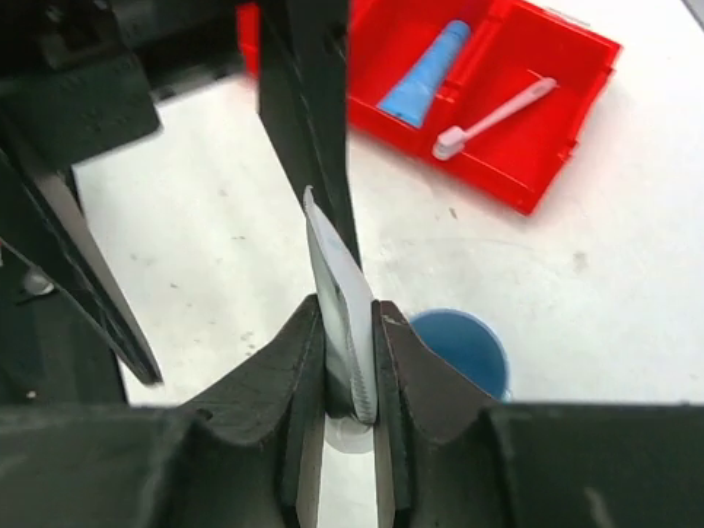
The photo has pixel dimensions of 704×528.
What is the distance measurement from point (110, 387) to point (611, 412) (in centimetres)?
55.2

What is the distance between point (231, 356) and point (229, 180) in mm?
179

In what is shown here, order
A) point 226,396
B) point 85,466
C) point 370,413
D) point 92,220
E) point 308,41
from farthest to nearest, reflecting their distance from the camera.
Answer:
point 92,220 → point 308,41 → point 370,413 → point 226,396 → point 85,466

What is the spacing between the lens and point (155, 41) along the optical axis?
17.1 cm

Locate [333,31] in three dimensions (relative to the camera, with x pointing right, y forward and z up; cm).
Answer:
(-0.5, 14.9, 6.2)

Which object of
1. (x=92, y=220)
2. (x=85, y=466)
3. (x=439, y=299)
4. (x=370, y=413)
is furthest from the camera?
(x=92, y=220)

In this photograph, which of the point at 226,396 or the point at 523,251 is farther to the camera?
the point at 523,251

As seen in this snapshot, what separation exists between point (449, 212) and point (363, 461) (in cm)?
24.7

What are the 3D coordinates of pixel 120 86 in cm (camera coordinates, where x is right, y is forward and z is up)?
(-6.7, 16.4, 5.1)

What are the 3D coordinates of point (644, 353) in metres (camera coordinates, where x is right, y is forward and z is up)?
(0.267, 0.521, -0.082)

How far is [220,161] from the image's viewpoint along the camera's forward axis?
0.59 meters

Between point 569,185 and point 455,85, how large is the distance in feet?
0.52

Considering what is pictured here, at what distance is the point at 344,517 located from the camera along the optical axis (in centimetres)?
48.8

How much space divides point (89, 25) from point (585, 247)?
0.50m

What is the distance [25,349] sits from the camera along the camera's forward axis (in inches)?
21.04

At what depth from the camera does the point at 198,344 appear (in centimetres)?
53.6

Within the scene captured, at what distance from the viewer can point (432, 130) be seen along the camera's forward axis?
53.5 centimetres

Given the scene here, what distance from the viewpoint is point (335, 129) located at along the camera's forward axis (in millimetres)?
163

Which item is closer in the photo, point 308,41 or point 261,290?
point 308,41

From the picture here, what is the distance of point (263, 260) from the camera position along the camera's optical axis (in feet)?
1.83

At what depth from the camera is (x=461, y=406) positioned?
7.9 centimetres

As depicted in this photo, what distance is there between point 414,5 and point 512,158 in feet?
0.66

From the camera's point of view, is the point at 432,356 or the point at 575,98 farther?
the point at 575,98
